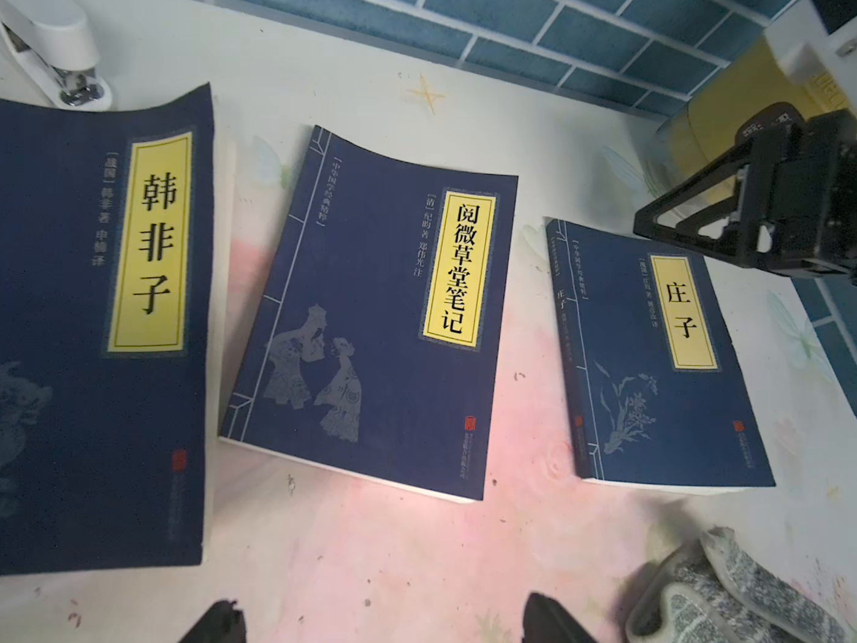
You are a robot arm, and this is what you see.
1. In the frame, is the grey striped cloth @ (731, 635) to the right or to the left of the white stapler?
right
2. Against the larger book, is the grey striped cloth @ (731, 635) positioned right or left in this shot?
right
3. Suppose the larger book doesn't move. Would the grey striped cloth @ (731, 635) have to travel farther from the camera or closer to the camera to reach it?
closer
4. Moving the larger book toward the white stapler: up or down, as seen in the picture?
up
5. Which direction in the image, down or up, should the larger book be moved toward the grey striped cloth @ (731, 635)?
down
